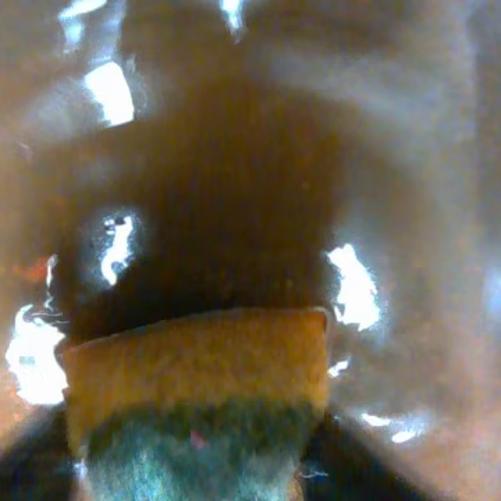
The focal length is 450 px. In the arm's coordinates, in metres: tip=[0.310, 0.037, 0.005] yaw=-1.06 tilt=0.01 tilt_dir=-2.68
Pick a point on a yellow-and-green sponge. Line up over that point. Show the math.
Yellow-and-green sponge: pixel (191, 369)
Going straight down, the gripper lands at: (185, 414)
Error right in the picture ≈ 0.001 m
Error up in the picture ≈ 0.018 m
Picture right, in the arm's axes = (cos(yaw), sin(yaw)) = (cos(-1.06), sin(-1.06)) = (0.489, -0.872)
Picture up, in the arm's axes = (-sin(yaw), cos(yaw)) = (0.872, 0.489)
Move = error right · picture right + error up · picture up = 0.001 · (0.489, -0.872) + 0.018 · (0.872, 0.489) = (0.016, 0.008) m
Goal = tip + move = (0.310, 0.037) + (0.016, 0.008) = (0.326, 0.045) m
Distance to move = √(0.016² + 0.008²) = 0.018 m
Already lined up (within 0.02 m)? 0.018 < 0.02, so yes
